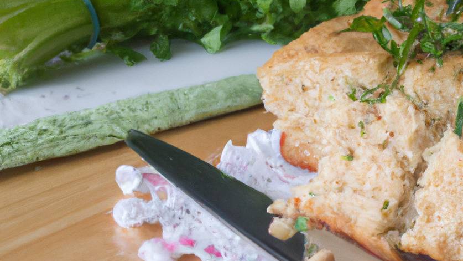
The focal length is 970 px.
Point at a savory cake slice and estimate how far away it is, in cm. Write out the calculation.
Pixel: (368, 172)
Edges: (347, 235), (393, 93)
Apparent size = sqrt((393 - 347)^2 + (235 - 93)^2) = 149 px
True size ≈ 5.4 cm
Distance = focal length * true size / apparent size = 970 * 5.4 / 149 = 35.2 cm
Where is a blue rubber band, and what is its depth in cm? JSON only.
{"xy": [88, 8], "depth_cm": 50.6}
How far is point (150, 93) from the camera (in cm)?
46.4
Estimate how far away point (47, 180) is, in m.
0.409
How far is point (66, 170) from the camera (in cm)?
41.6
